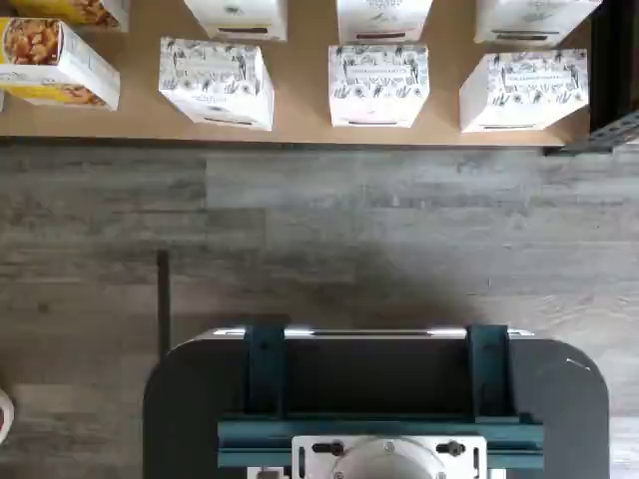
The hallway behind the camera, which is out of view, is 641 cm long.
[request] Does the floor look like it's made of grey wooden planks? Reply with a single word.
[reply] Yes
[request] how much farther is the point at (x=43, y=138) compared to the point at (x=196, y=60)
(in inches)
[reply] 10.2
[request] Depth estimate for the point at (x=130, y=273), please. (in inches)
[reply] 39.1
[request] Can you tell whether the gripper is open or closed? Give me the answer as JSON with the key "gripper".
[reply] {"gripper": "open"}
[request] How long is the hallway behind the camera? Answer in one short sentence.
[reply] The hallway is 641 cm long.
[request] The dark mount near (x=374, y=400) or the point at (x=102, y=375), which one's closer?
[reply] dark mount near (x=374, y=400)
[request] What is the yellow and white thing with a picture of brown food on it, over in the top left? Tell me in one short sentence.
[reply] It is a food box.
